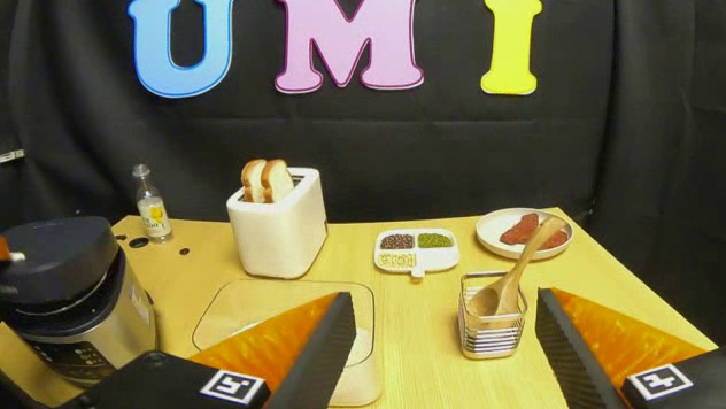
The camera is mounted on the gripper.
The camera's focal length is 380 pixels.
In three-dimensional space, how far apart are the white toaster at <280, 231> and the wooden spoon at <511, 277>, in centimeters?
=> About 36.4 cm
In three-dimensional space, how far apart are the divided dish at <416, 248> and the small bottle at <149, 202>, in centimeters?
=> About 57.1 cm
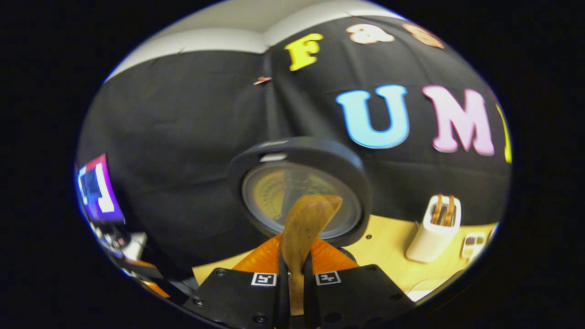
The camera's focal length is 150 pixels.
In three-dimensional space, how far apart are pixel <404, 138> and the lid at <273, 193>, in centimeters?
=> About 66.8 cm
In three-dimensional space, how far apart are pixel <315, 122> and the spoon at <305, 224>, in centimeters?
=> About 73.4 cm
